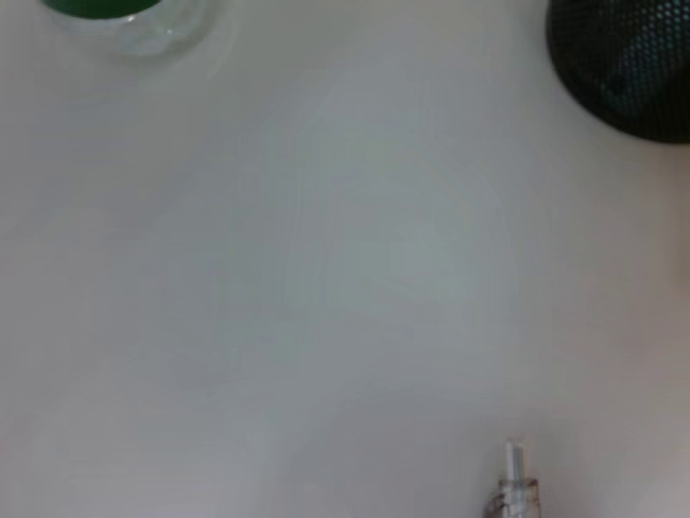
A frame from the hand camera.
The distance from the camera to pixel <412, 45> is 22 centimetres.
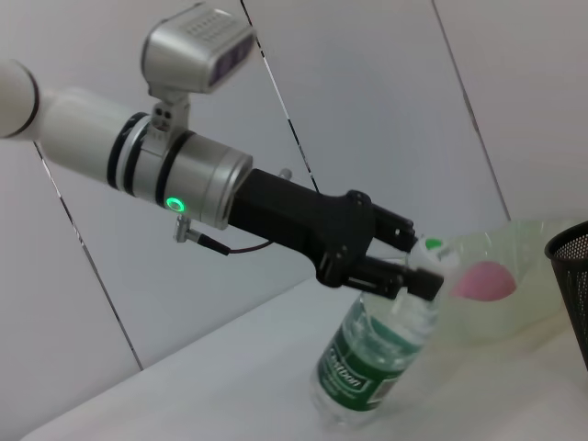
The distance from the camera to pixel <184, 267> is 91 centimetres.
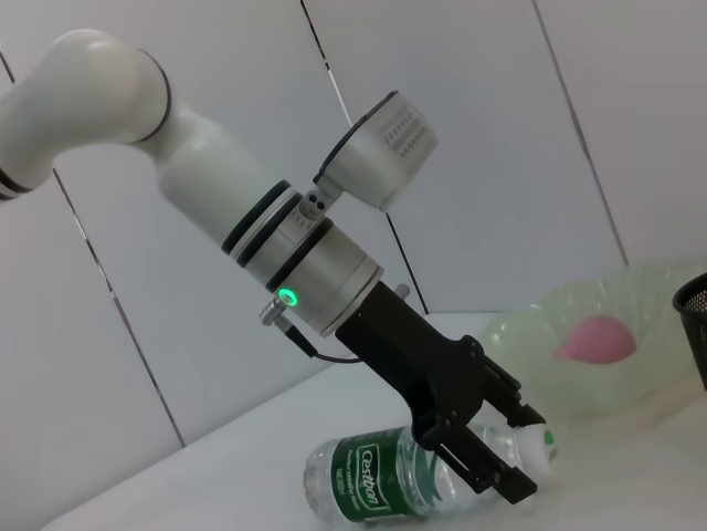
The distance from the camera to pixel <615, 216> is 65 centimetres.
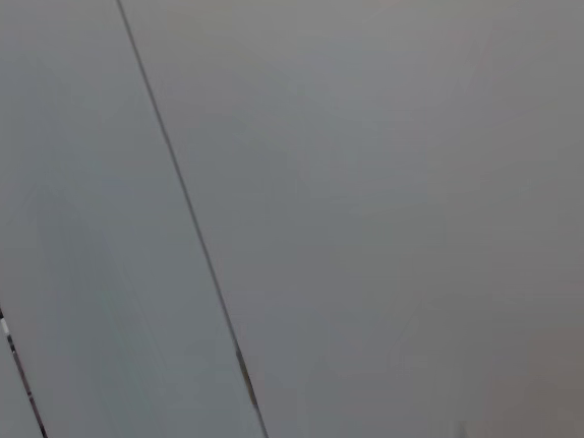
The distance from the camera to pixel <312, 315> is 40 centimetres.
